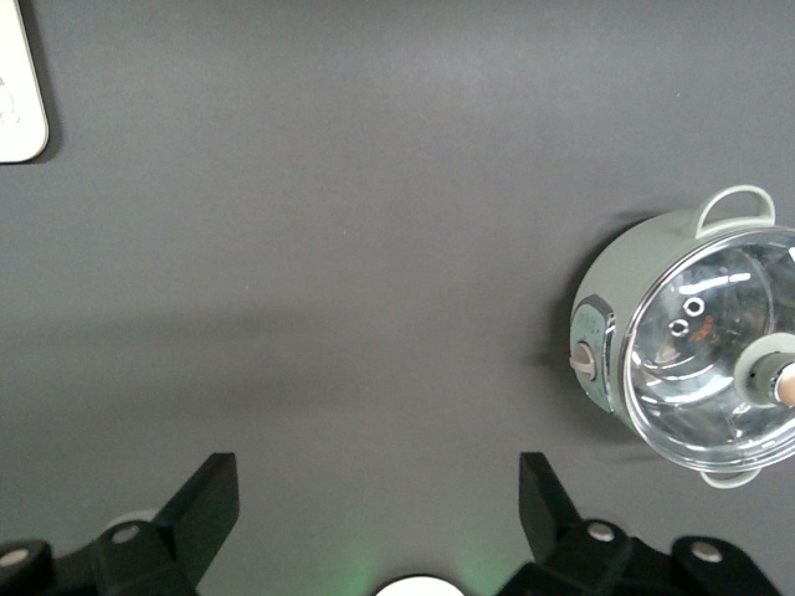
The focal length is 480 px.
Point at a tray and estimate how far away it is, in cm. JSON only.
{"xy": [19, 87], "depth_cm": 46.3}
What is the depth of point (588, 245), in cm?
53.9
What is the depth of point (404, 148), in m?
0.500
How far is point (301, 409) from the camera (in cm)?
57.5
